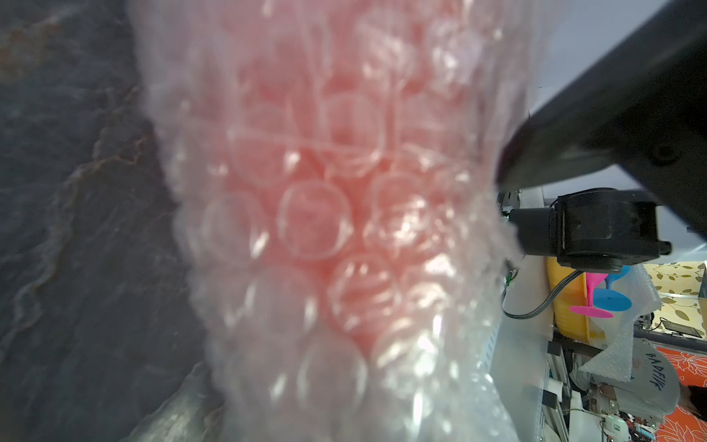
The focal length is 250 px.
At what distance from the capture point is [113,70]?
3.24 inches

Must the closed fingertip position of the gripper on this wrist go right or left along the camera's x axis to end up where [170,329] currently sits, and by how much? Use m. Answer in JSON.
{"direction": "left", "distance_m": 0.069}

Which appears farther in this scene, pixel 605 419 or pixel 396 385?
pixel 605 419

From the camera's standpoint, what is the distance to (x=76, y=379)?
0.247 ft

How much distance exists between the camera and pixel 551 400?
560 mm

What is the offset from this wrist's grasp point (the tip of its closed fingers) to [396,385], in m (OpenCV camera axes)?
(0.012, -0.005, -0.024)

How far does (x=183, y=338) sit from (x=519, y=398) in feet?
1.772

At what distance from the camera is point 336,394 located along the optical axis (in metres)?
0.080

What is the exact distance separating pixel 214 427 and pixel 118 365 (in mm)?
45

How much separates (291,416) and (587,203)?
343 millimetres

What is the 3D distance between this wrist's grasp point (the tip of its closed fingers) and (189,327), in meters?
0.065

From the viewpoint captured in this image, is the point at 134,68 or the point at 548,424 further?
the point at 548,424

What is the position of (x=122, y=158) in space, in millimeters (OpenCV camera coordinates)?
(-78, -19, 83)

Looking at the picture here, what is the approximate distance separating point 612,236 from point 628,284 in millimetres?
458

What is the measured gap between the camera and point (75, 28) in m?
0.077

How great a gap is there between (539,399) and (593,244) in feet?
1.526

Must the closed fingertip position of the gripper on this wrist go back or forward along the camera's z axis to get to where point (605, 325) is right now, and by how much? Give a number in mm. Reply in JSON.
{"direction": "forward", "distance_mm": 476}

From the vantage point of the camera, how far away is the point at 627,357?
552 millimetres

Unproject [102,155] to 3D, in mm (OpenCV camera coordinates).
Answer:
(-82, -19, 80)

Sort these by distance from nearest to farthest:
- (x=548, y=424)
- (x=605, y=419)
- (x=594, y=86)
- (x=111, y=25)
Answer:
(x=594, y=86) < (x=111, y=25) < (x=548, y=424) < (x=605, y=419)

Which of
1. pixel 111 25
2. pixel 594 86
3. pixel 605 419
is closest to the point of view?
pixel 594 86

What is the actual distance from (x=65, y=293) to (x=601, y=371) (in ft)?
2.802

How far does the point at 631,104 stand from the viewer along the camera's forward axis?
0.062 meters

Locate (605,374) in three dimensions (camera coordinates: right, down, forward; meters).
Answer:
(0.563, 0.329, 0.555)

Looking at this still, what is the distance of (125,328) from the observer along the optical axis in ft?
0.273

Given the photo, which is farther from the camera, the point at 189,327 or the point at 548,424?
the point at 548,424

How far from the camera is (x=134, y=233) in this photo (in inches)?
3.35
